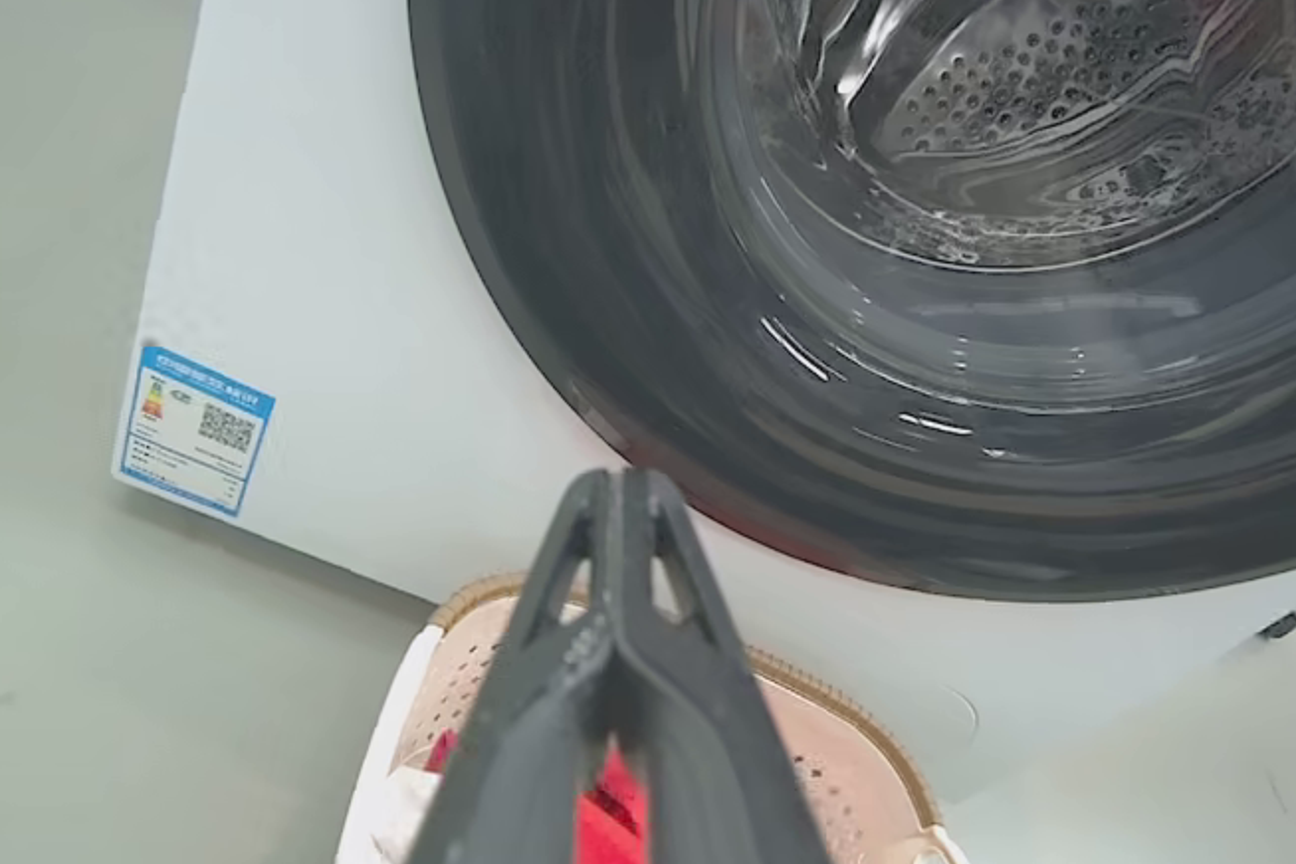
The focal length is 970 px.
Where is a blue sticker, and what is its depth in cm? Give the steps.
Pixel: (195, 432)
Endpoints: (128, 409), (258, 453)
Size in the image = √((258 − 128)² + (453 − 409)²) = 137 px
Real size ≈ 7.3 cm
Depth = focal length × real size / size in the image = 970 × 7.3 / 137 = 51.7 cm
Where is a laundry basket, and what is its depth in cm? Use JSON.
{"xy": [872, 805], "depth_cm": 51.8}
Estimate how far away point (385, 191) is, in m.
0.405
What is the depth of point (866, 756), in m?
0.518
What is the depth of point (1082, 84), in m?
0.382
